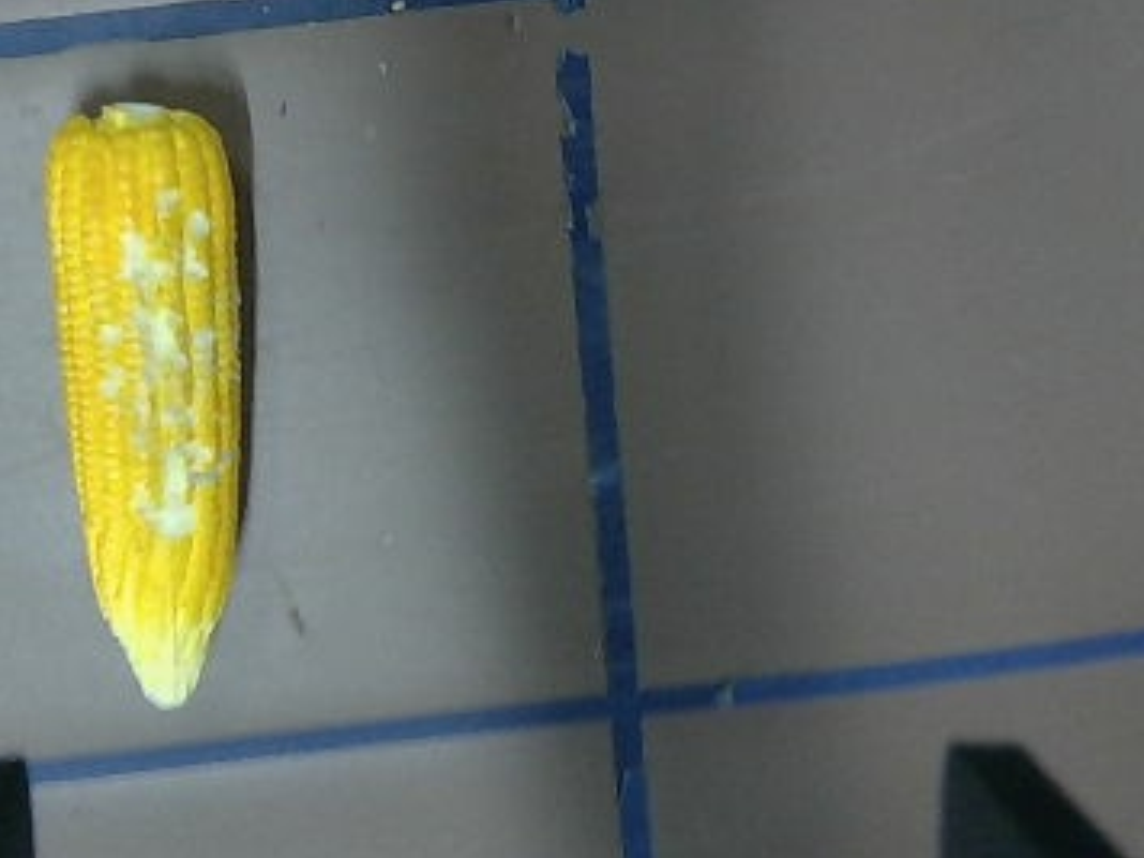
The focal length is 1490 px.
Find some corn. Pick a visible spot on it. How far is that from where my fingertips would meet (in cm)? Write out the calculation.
Where the fingertips would meet: at (474, 788), depth ≈ 16.0 cm
Corn: at (139, 175), depth ≈ 39.0 cm
Forward = object depth − fingertip depth = 39.0 − 16.0 = 23.0 cm
Right of the fingertips ≈ -7.0 cm
Down from the fingertips ≈ -7.8 cm
Total distance = √(forward² + right² + down²) = √(23.0² + (-7.0)² + (-7.8)²) = 25.3 cm
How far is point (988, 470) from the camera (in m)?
0.471
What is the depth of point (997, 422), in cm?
46.7
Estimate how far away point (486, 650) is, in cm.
48.3
